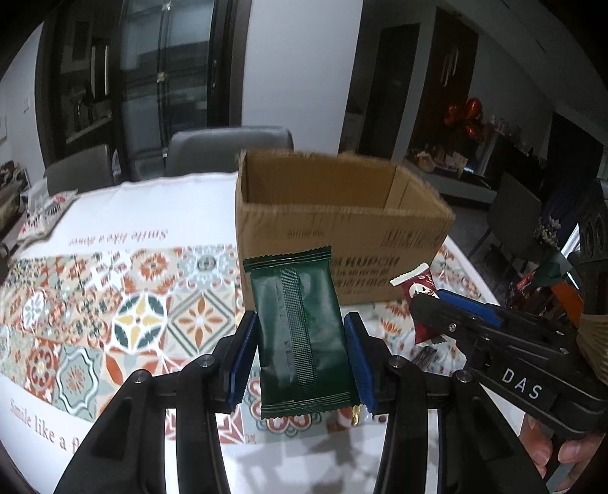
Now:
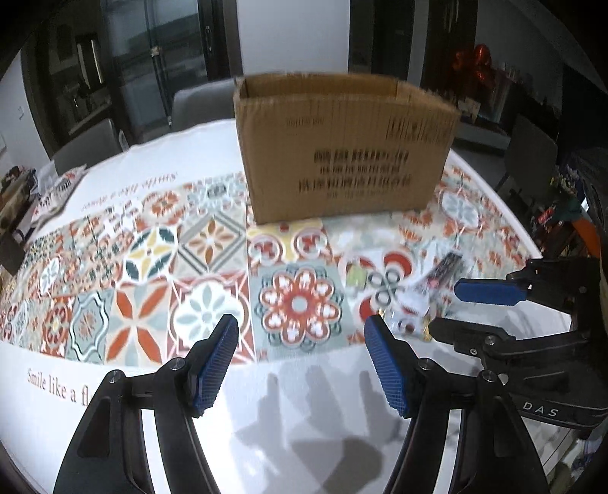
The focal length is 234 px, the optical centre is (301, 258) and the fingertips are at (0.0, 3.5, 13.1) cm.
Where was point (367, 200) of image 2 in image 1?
[353, 296]
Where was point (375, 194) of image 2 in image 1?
[362, 292]
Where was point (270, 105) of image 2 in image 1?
[273, 214]
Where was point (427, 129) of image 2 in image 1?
[421, 236]
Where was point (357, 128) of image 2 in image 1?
[355, 239]
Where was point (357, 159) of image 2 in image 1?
[349, 265]
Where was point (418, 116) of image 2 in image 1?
[415, 226]
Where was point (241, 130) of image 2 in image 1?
[240, 233]
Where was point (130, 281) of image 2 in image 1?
[120, 347]
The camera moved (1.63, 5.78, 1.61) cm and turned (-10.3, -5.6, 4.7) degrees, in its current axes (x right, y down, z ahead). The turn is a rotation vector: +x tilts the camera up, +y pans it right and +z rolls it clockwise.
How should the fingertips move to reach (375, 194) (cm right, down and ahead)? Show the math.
Same point in image 1: (362, 292)
Lens distortion: too large to triangulate
Depth by eye ≈ 25.5 cm
Right of the camera ≈ 8.6 cm
Down from the camera ≈ -7.4 cm
From the fingertips = (right, down, depth) - fingertips = (8.6, -7.4, 25.5) - (0.0, 3.5, 13.1) = (8.6, -10.9, 12.4) cm
Between the fingers? no
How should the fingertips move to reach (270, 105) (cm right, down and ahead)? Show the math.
Same point in image 1: (273, 214)
Lens distortion: too large to triangulate
Depth by eye ≈ 15.7 cm
Right of the camera ≈ -2.4 cm
Down from the camera ≈ -12.2 cm
From the fingertips = (right, down, depth) - fingertips = (-2.4, -12.2, 15.7) - (0.0, 3.5, 13.1) = (-2.4, -15.7, 2.6) cm
Between the fingers? no
